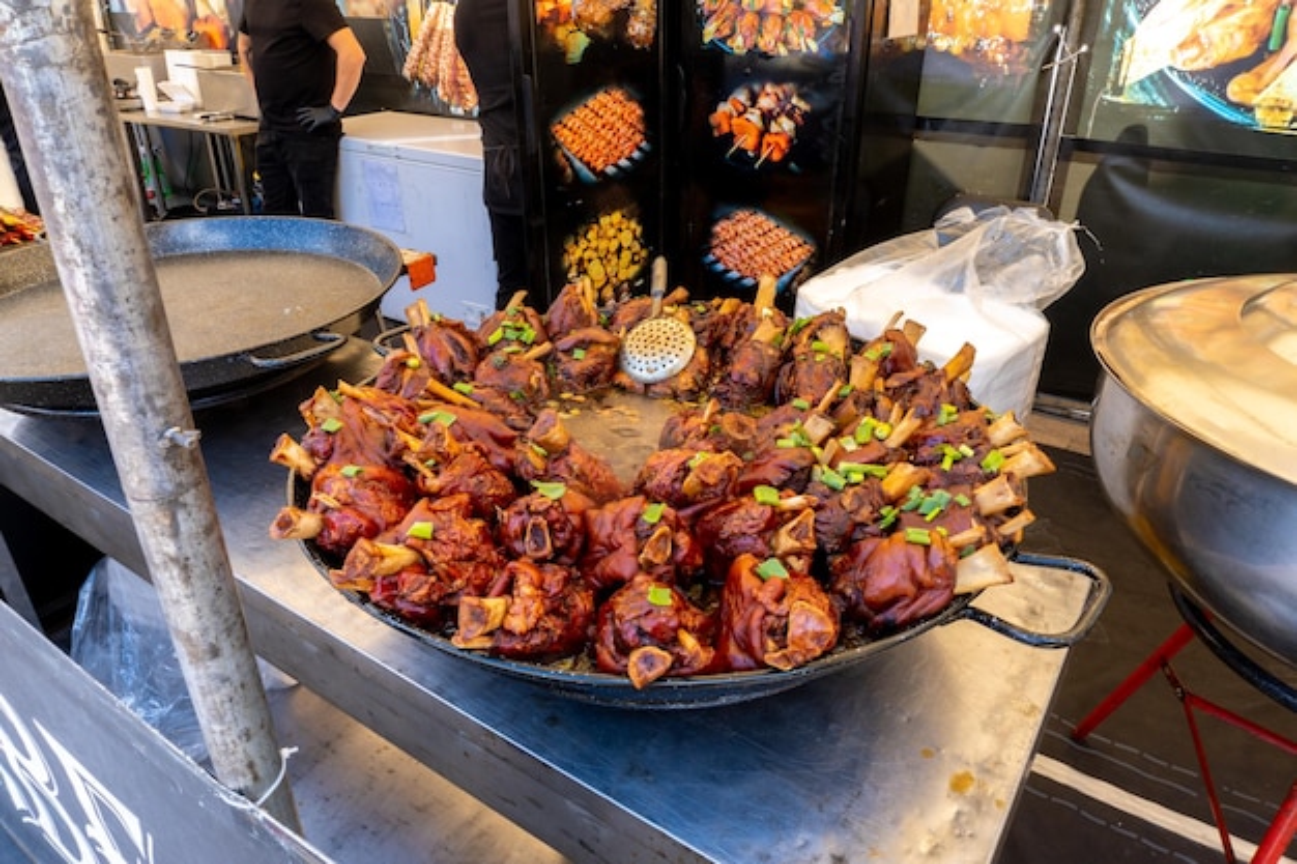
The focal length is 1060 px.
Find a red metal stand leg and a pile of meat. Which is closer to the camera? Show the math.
Red metal stand leg: at (1202, 763), depth ≈ 139.7 cm
Pile of meat: at (701, 521), depth ≈ 96.2 cm
Comparison: 96.2 < 139.7
Closer to the camera: pile of meat
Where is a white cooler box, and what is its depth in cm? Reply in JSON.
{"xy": [423, 206], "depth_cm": 325.7}
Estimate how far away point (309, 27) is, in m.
3.060
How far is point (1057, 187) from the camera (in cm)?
276.9
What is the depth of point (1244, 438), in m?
0.981
